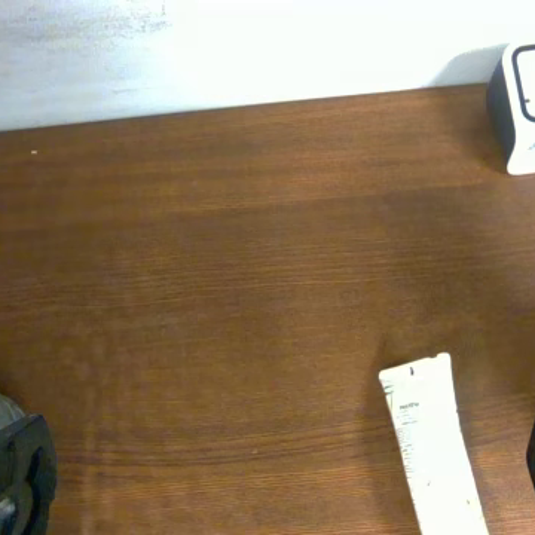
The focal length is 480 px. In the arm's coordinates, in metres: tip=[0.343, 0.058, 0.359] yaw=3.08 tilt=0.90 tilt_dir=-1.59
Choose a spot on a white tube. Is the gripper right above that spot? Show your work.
White tube: at (416, 384)
Where the gripper would land: (313, 483)
Error right in the picture ≈ 0.096 m
Error up in the picture ≈ 0.083 m
Picture right, in the arm's axes = (cos(yaw), sin(yaw)) = (cos(3.08), sin(3.08)) = (-0.998, 0.062)
Picture up, in the arm's axes = (-sin(yaw), cos(yaw)) = (-0.062, -0.998)
Move = error right * picture right + error up * picture up = 0.096 * (-0.998, 0.062) + 0.083 * (-0.062, -0.998) = (-0.101, -0.077) m
New position = tip + move = (0.343, 0.058) + (-0.101, -0.077) = (0.242, -0.019) m
Length of the move = sqrt((-0.101)^2 + (-0.077)^2) = 0.127 m
Lined up (within 0.02 m)? 0.127 >= 0.02, so no
